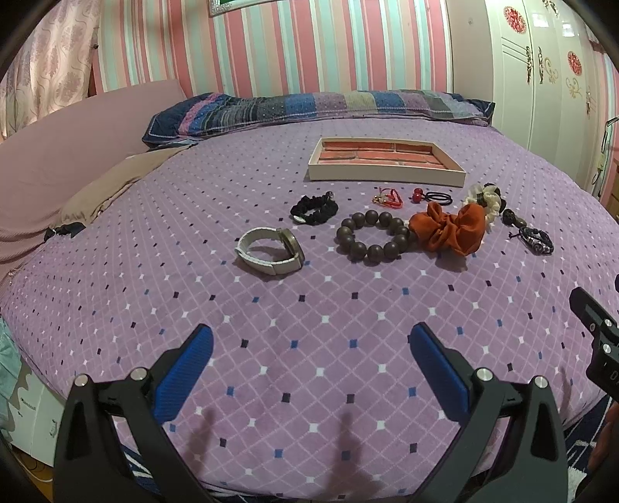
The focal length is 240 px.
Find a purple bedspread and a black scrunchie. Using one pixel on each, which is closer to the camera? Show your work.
Purple bedspread: at (359, 426), depth: about 14.9 cm
Black scrunchie: at (325, 206), depth: about 35.4 cm
Compare the depths: 14.9 < 35.4
Answer: purple bedspread
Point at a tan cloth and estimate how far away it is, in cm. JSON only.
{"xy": [140, 166], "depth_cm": 83.3}
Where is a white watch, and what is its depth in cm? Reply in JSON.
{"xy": [286, 266], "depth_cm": 26.3}
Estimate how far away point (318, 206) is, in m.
0.38
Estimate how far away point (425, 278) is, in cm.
24.1
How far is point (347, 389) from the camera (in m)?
0.17
